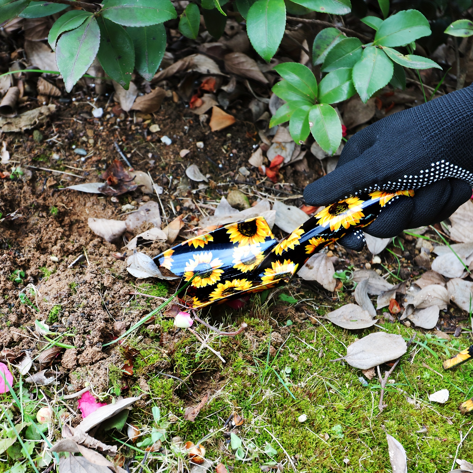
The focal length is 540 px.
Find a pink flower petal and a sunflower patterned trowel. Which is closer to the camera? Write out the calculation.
Pink flower petal: at (89, 404), depth ≈ 47.4 cm
Sunflower patterned trowel: at (261, 251), depth ≈ 58.6 cm
Compare the depths: 47.4 < 58.6
Closer: pink flower petal
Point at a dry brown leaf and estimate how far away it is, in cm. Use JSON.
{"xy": [189, 65], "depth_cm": 67.1}
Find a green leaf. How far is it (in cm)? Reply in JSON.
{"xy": [77, 51], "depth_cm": 49.3}
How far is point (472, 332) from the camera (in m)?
0.590
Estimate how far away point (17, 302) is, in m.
0.523
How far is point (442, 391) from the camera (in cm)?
53.4
